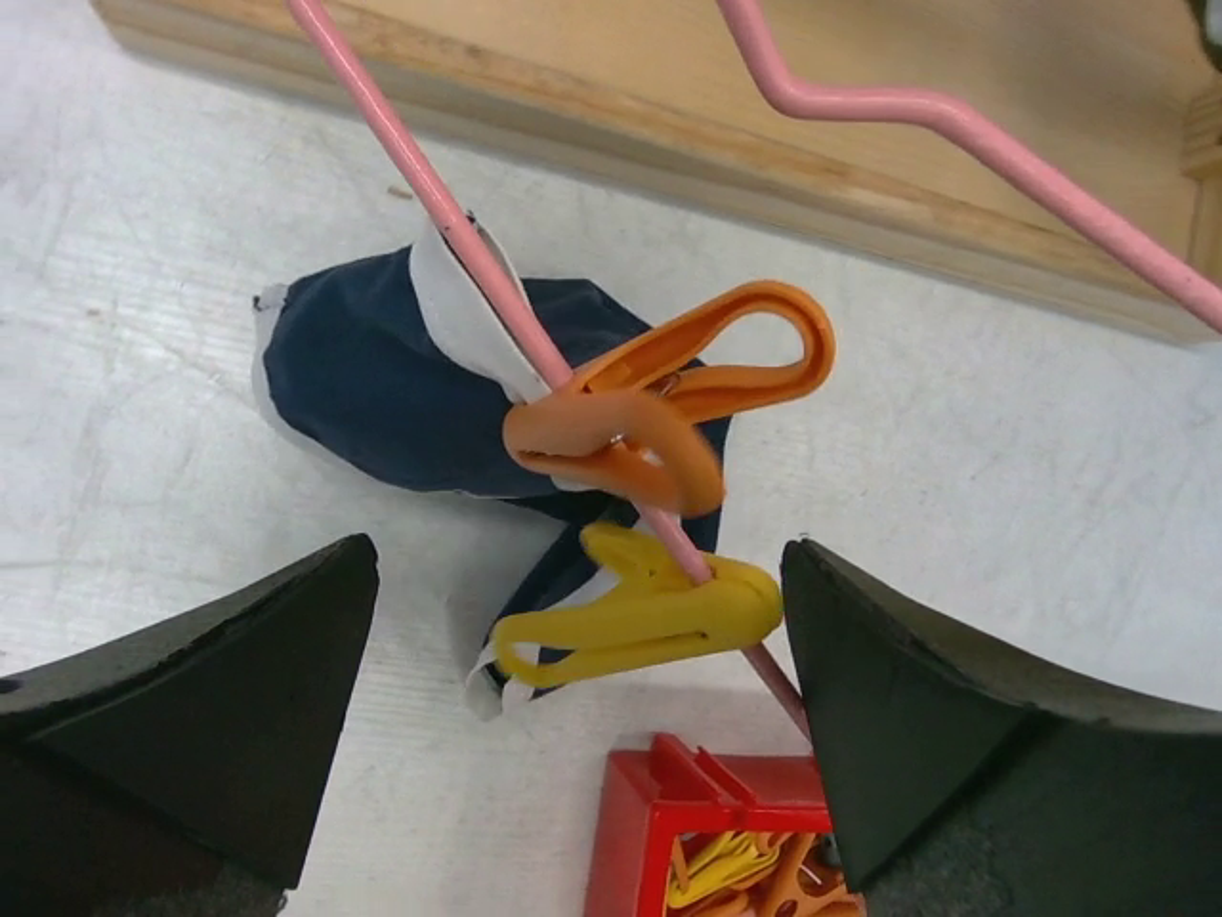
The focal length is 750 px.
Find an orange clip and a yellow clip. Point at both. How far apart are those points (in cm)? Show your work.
Orange clip: pixel (617, 430), depth ≈ 10.4 cm
Yellow clip: pixel (659, 619), depth ≈ 13.4 cm
Offset across the image ≈ 3.3 cm
Depth offset = 13.4 - 10.4 = 3.0 cm
Distance = sqrt(offset across the image^2 + depth offset^2) = sqrt(3.3^2 + 3.0^2) = 4.5 cm
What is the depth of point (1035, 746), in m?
0.062
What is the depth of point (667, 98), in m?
0.337
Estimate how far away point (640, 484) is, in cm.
10.8
